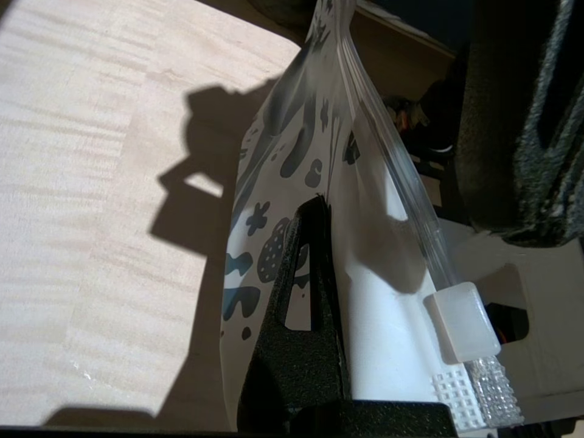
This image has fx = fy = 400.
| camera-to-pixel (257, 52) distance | 31.6cm |
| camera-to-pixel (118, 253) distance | 20.6cm |
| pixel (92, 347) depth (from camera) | 18.2cm |
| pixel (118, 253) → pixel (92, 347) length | 4.8cm |
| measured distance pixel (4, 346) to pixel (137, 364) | 5.5cm |
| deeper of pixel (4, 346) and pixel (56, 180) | Pixel (56, 180) |
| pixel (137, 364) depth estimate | 18.6cm |
